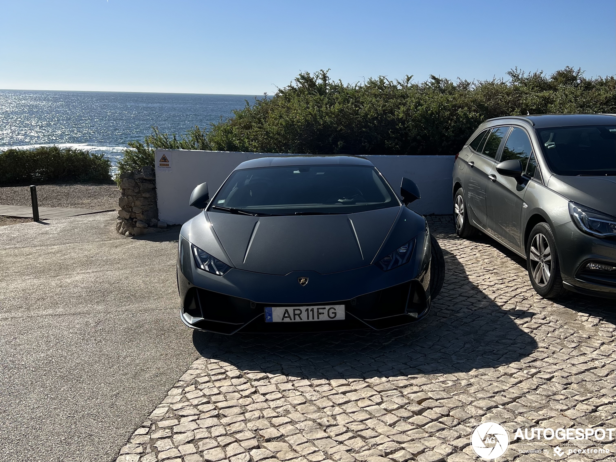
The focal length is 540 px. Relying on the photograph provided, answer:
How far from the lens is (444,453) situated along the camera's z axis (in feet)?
9.27

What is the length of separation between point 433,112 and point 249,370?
26.9 ft

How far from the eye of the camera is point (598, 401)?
333 cm

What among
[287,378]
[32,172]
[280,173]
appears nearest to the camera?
[287,378]

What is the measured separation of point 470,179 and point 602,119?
178 centimetres

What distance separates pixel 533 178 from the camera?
218 inches

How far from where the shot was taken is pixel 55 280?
6.89 meters

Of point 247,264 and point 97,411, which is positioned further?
point 247,264

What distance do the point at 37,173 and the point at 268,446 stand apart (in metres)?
21.1

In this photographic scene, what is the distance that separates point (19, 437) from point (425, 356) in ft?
8.92

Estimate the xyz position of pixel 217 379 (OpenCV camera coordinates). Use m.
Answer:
(-0.64, 1.05, 3.83)

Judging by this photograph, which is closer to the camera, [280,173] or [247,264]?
[247,264]

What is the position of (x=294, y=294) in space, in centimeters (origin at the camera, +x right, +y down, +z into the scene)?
(-10, 46, 392)

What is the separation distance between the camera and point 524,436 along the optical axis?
2947 mm

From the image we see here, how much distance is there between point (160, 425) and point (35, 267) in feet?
17.8

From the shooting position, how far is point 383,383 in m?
3.65

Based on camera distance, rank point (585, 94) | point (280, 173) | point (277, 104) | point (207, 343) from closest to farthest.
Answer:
point (207, 343)
point (280, 173)
point (585, 94)
point (277, 104)

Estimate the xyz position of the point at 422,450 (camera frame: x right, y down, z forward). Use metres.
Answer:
(0.60, 1.16, 2.86)

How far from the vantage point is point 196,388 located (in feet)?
12.2

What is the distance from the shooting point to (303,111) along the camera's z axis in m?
11.6

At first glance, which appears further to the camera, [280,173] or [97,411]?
[280,173]

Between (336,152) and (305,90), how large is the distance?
12.9 feet

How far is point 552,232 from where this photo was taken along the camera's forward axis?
4953 mm
